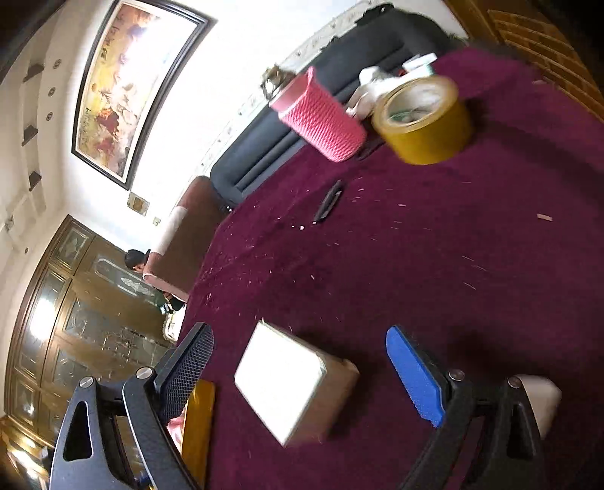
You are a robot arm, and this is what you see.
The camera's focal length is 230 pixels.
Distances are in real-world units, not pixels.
est. distance the point at (352, 183) to the point at (489, 306) = 21.1 centimeters.
lens-to-point at (489, 306) distance = 10.2 centimeters.
the point at (161, 340) vs the point at (147, 265) closest = The point at (147, 265).
d(the point at (383, 321), the point at (443, 277)) = 5.5 centimeters.
measured depth of the point at (443, 277) = 13.7 centimeters.
